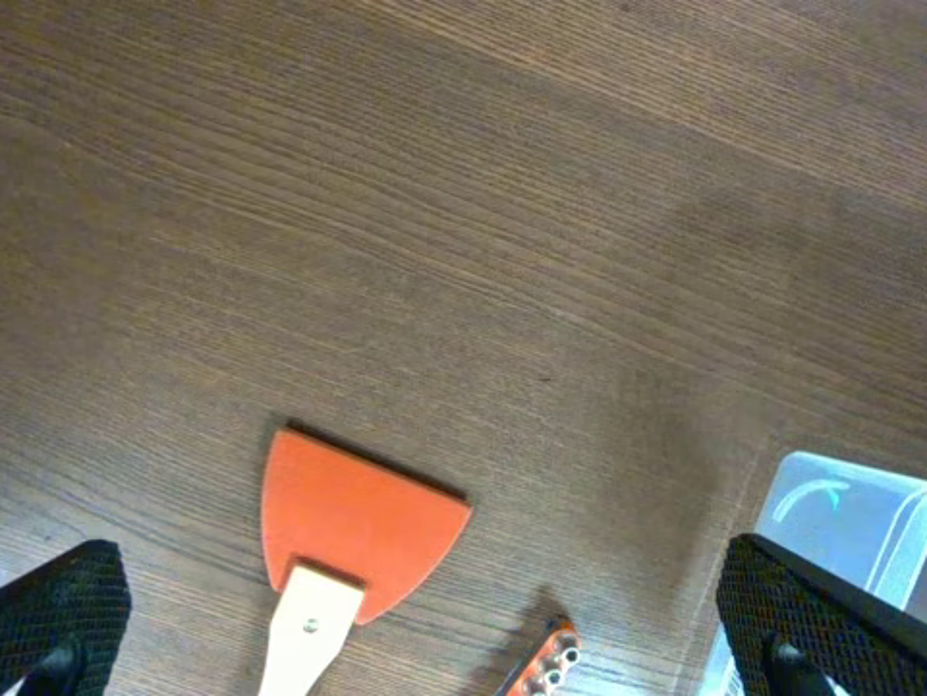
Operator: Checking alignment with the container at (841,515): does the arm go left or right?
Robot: Right, no doubt.
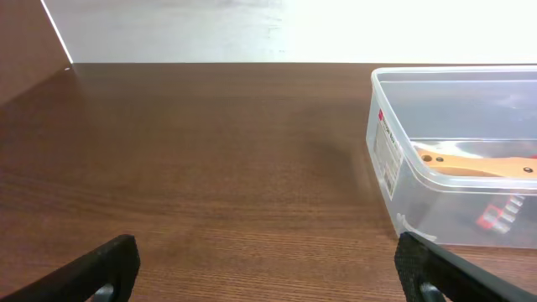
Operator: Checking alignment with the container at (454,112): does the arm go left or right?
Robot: Right, no doubt.
